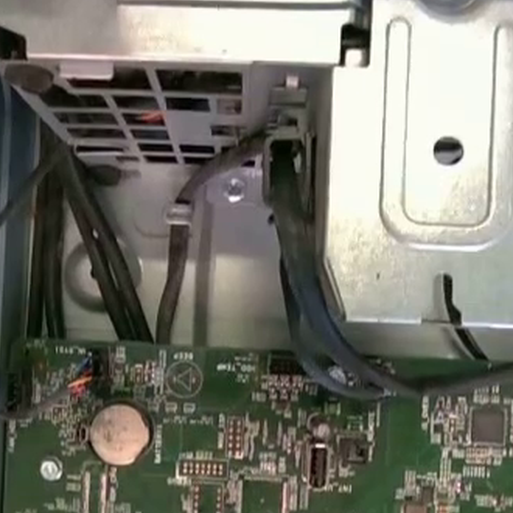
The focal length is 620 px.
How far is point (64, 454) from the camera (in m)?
0.210
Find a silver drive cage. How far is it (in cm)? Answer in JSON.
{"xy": [442, 182], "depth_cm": 12.4}
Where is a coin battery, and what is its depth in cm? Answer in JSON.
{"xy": [120, 432], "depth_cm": 20.3}
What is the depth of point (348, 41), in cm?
12.9
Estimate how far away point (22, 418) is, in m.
0.195
